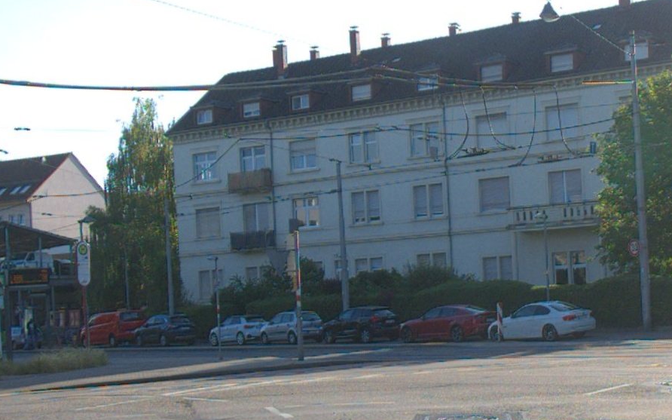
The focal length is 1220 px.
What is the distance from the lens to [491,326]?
46.6 meters

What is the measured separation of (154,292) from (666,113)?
1506 inches

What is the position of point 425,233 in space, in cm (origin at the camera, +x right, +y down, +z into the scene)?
(532, 130, 7256)

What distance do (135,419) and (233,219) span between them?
64933 mm

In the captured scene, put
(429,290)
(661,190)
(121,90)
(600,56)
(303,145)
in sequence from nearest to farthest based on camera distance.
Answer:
(121,90)
(661,190)
(429,290)
(600,56)
(303,145)

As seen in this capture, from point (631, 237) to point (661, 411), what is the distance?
30706 millimetres

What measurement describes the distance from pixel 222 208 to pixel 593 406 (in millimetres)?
67344

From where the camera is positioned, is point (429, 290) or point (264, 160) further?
point (264, 160)

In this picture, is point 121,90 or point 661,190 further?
point 661,190

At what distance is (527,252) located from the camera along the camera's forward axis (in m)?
68.8

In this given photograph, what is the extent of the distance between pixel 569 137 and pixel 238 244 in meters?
23.2

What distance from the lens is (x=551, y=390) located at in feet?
55.1

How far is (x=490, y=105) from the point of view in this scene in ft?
231

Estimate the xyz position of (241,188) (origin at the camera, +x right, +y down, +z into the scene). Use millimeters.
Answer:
(-6026, -1323, 79139)

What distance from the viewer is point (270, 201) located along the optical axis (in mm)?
78976

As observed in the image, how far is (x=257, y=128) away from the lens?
79543 mm

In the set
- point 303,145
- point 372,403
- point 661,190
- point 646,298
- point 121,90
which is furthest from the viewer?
point 303,145

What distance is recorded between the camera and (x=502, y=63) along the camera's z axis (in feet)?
231

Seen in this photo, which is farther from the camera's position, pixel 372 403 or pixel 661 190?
pixel 661 190

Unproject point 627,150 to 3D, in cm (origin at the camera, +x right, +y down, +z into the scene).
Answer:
(1171, -230, 4840)

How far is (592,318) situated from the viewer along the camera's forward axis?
44120mm

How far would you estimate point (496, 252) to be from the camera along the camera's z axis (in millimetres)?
69823

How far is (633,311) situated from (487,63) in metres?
28.5
